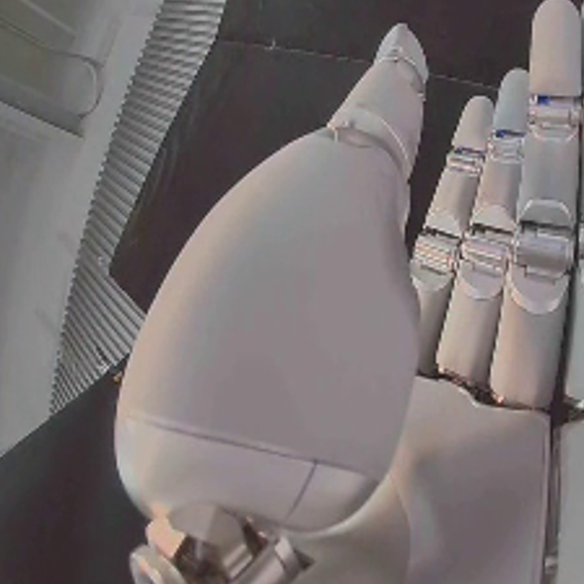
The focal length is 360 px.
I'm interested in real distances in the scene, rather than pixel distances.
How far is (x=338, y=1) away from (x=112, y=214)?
3.549ft

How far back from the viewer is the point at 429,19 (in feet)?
2.141

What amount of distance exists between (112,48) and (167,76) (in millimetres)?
542

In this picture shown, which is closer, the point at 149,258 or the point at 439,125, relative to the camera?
the point at 439,125

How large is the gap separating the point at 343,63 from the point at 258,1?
405 mm

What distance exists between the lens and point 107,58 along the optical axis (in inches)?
56.81

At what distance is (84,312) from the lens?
4.684ft

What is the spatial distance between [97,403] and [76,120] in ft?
4.053

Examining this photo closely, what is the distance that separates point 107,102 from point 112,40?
0.275 m

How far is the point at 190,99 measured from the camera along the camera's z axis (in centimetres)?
107.0

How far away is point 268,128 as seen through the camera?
0.885 meters

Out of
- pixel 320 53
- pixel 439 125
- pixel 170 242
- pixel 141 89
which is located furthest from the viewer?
pixel 141 89

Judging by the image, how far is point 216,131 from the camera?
98.8 centimetres

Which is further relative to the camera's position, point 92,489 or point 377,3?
point 92,489

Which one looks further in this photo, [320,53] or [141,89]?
[141,89]

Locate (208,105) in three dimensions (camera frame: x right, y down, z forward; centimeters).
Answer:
(-27.4, -45.1, 102.0)

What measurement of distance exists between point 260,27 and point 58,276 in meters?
1.373

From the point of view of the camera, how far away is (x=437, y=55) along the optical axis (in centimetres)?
64.9

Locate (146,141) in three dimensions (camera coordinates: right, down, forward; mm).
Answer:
(-568, -424, 1237)

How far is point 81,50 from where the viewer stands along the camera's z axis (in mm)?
1512

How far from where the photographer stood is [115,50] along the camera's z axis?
4.653 ft

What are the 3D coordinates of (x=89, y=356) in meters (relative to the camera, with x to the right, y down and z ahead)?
(-0.847, 0.253, 1.395)

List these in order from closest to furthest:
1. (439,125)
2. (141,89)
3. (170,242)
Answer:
(439,125), (170,242), (141,89)
